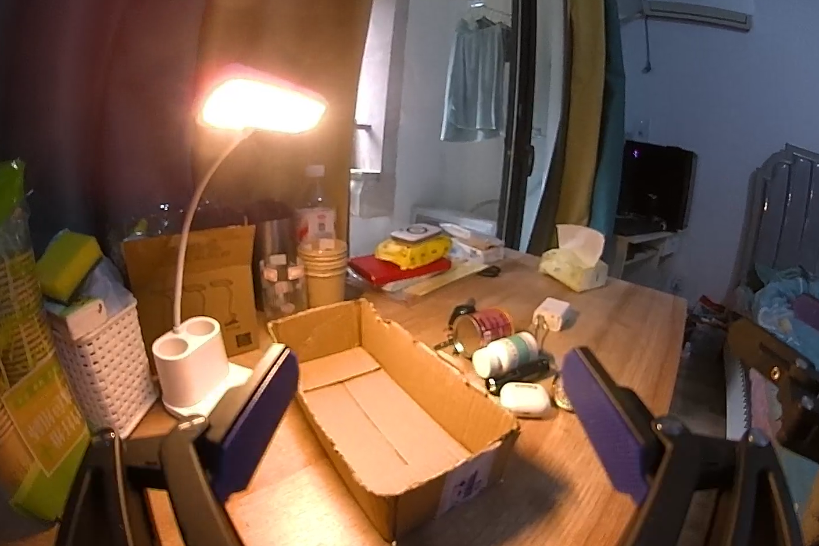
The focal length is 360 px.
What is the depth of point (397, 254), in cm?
65.2
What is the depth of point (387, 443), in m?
0.295
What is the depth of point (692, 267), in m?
1.819
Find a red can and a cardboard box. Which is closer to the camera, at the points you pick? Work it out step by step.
Red can: pixel (473, 331), depth ~ 42.8 cm
Cardboard box: pixel (411, 436), depth ~ 30.4 cm
Comparison: 30.4 < 42.8
Answer: cardboard box
